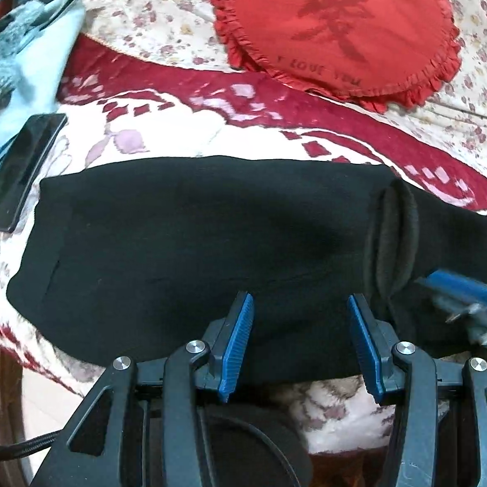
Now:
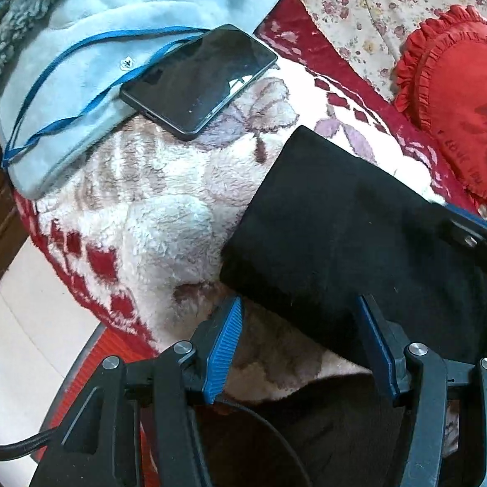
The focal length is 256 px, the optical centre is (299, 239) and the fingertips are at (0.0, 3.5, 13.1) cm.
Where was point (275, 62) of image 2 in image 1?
[66, 120]
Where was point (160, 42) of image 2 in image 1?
out of view
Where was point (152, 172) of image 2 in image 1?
[2, 265]
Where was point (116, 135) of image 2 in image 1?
out of view
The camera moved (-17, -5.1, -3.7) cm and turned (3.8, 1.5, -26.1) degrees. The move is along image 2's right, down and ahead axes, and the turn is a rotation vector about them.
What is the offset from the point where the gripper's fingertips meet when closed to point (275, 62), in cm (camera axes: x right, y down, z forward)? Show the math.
Match in image 1: (66, 120)
Lens distortion: too large to triangulate
Depth by eye ≈ 22.9 cm
Right of the camera ≈ -2.5 cm
Down from the camera ≈ -19.2 cm
From the fingertips = (right, down, depth) - fingertips = (-2.5, -19.2, 22.9) - (0.0, 3.5, 13.1) = (-2.5, -22.7, 9.8) cm
Would the fingertips close on that exact spot? no
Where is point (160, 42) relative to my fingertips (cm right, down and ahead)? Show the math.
Match in image 1: out of view, so can't triangulate
Depth by eye ≈ 14.4 cm
Right of the camera ≈ -11.8 cm
Down from the camera ≈ -16.7 cm
From the fingertips = (right, down, depth) - fingertips = (-11.8, -16.7, 14.4) - (0.0, 3.5, 13.1) = (-11.8, -20.2, 1.3) cm
Would the fingertips close on that exact spot? no
